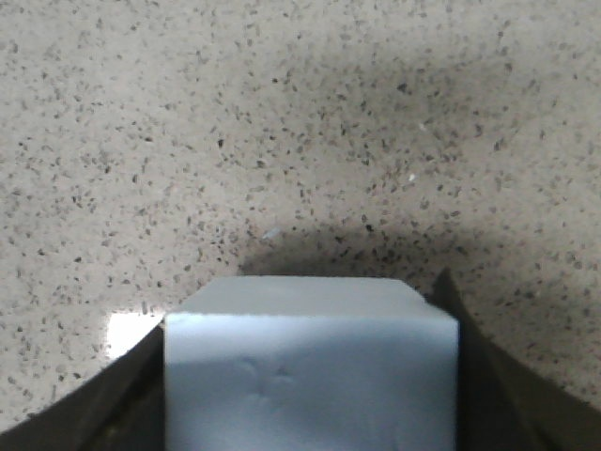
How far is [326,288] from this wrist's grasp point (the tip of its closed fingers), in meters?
0.016

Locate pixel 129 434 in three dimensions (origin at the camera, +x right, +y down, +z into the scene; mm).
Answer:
(-27, 36, 76)

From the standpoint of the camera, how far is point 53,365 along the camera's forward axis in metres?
0.165

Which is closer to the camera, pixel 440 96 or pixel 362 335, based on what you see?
pixel 362 335

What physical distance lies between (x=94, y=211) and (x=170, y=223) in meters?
0.028

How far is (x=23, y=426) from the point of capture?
0.069 m

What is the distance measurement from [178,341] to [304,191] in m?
0.080

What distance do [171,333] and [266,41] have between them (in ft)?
0.369

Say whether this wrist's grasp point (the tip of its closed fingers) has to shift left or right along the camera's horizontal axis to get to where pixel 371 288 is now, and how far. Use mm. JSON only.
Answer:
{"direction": "right", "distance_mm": 18}

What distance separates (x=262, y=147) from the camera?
165mm

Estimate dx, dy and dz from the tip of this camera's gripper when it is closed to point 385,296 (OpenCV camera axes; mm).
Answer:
(20, -11, 3)

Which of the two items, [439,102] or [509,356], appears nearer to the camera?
[509,356]

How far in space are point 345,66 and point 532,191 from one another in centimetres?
7.8

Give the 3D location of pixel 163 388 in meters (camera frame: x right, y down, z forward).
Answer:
(-0.027, 0.035, 0.093)

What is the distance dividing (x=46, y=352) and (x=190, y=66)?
114 mm

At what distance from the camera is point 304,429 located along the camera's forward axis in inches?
3.74

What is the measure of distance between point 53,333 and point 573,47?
207 mm

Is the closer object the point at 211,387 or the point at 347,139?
the point at 211,387

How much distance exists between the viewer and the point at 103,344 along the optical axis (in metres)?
0.164

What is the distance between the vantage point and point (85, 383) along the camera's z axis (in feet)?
0.267

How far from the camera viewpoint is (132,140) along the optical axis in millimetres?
167

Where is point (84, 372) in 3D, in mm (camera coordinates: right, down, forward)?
(-75, 55, 164)

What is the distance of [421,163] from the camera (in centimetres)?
16.1

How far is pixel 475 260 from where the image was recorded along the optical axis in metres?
0.159

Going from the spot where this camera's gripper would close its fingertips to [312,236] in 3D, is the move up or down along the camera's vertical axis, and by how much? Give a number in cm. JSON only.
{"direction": "up", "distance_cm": 2.4}
